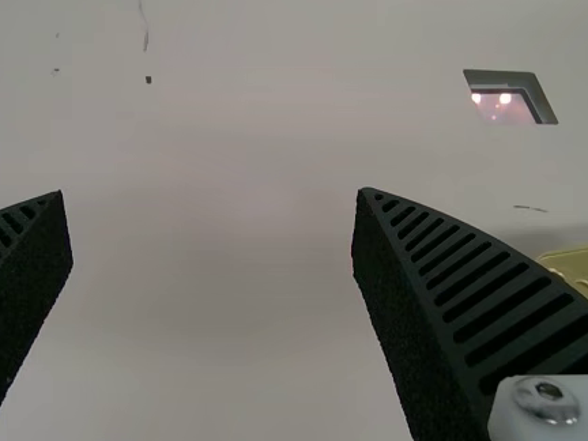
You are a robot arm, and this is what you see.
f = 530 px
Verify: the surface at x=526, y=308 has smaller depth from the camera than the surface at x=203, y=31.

yes

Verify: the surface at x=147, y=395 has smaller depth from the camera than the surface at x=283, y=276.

yes

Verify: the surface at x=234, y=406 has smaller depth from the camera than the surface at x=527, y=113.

yes

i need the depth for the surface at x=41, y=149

Close to 29.2 centimeters.

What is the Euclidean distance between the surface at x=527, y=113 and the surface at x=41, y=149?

It's about 33.5 centimeters.

